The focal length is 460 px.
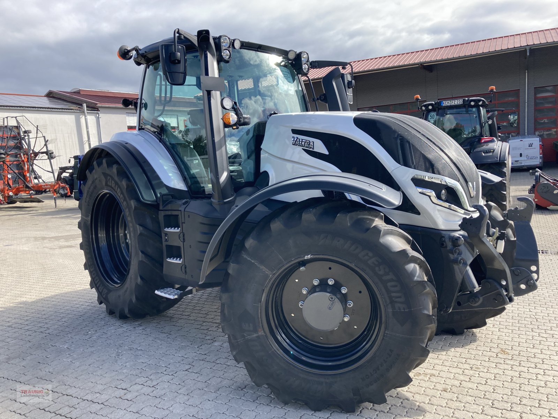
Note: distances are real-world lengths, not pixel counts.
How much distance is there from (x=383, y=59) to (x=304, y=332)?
2242cm

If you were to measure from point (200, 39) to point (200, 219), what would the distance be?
1308 mm

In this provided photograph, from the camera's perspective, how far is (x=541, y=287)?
4941mm

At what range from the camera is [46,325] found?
4.47 m

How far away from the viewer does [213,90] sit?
3.33 metres

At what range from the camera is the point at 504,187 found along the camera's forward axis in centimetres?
576

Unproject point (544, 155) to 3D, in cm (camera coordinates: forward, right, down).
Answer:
(2058, 1193, -244)

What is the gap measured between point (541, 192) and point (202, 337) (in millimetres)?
8310

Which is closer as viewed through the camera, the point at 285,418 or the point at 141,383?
the point at 285,418

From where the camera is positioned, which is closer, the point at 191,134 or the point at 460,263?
the point at 460,263

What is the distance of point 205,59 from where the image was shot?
338 cm

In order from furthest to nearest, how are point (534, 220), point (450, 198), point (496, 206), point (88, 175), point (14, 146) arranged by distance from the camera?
point (14, 146) > point (534, 220) > point (88, 175) > point (496, 206) > point (450, 198)

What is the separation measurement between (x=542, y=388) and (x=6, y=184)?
730 inches

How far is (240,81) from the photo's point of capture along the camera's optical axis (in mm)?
3709

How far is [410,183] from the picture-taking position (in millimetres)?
2875

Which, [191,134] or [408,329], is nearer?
[408,329]

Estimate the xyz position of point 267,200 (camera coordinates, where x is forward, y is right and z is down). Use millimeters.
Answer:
(3236, -83, -65)

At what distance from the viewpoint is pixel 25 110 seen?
22.6 meters

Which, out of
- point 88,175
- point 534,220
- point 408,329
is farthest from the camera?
point 534,220

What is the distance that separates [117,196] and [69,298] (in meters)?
1.95

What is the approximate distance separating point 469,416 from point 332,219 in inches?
53.2

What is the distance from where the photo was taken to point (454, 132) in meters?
10.7

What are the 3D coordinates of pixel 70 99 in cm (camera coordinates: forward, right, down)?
(2697, -1226, -647)
